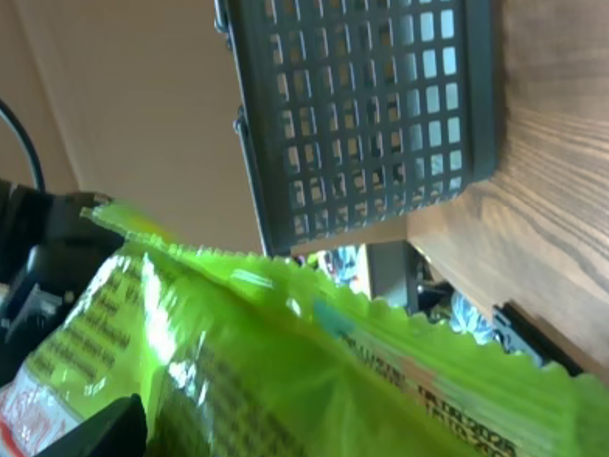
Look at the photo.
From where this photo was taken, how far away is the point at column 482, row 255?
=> 666 millimeters
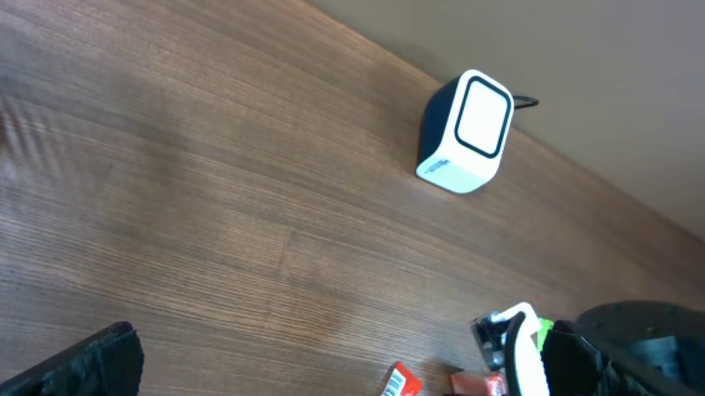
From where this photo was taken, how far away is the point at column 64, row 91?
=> 326 millimeters
